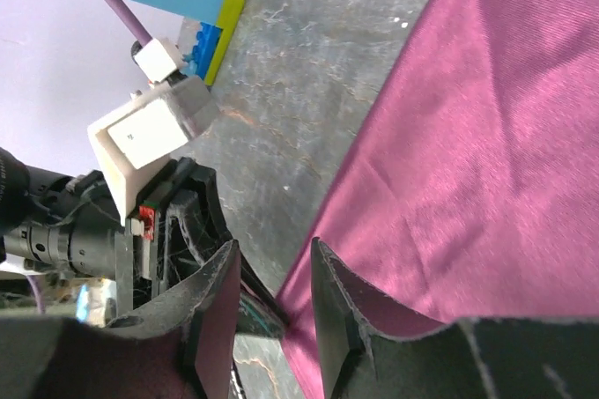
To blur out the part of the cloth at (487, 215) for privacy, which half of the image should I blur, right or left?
right
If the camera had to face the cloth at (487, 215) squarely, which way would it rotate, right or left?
right
